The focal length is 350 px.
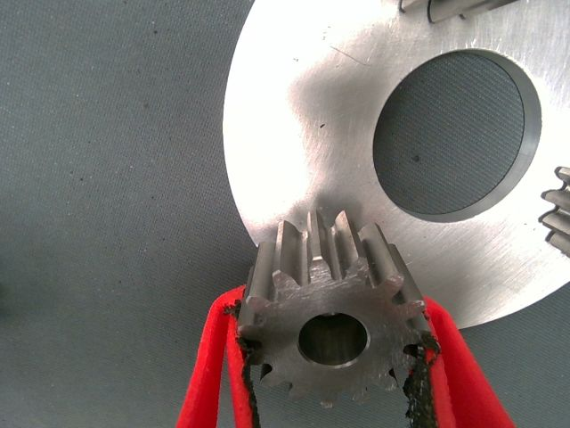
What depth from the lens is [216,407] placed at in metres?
0.064

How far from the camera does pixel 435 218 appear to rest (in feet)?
0.382

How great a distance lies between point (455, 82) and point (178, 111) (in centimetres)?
8.3

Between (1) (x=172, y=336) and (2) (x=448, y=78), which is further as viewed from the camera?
(1) (x=172, y=336)

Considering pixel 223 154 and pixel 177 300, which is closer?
pixel 223 154

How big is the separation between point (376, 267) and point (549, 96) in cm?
7.9

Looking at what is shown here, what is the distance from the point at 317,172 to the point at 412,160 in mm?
32

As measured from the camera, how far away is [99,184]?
0.111m

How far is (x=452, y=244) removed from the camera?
118mm

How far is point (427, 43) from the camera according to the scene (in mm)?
95

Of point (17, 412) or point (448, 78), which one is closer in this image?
point (448, 78)

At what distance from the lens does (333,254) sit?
0.077m

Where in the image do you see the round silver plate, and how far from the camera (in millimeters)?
(304, 116), 100 millimeters

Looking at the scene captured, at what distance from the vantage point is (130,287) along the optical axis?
0.411ft

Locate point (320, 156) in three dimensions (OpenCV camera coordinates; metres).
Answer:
(0.009, -0.019, 0.104)

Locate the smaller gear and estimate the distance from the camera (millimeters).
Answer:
(311,289), 71 millimeters

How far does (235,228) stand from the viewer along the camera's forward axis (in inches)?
4.64

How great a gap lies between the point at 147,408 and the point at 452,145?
160mm

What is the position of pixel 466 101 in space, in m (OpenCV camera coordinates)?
(0.054, -0.036, 0.106)
